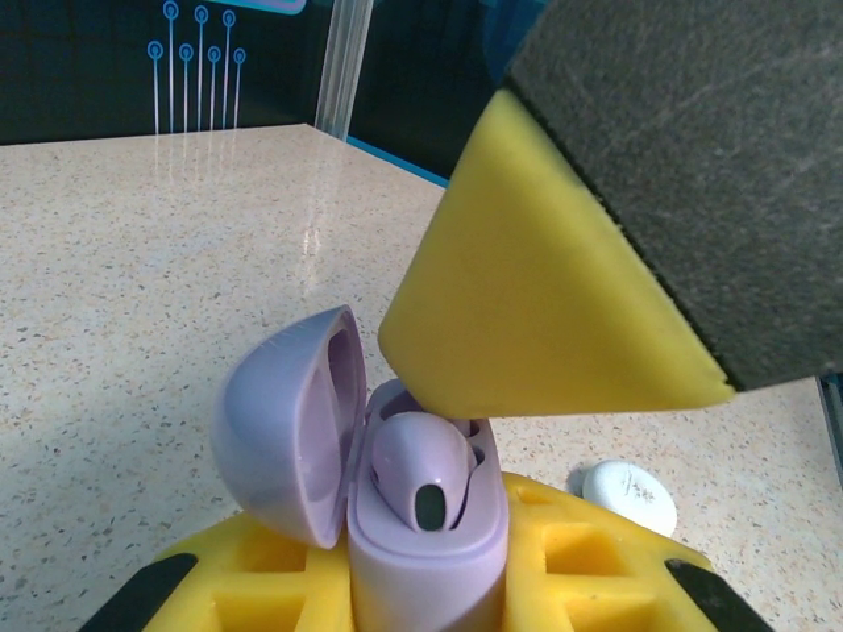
Q1. To look directly at the lid, should a person sharing the camera's viewpoint turn left or right?
A1. left

Q2. With zero at the image's left edge, would a horizontal ruler reading at the lid exceed one at the pale purple earbud at (422, 464)?
A2. no

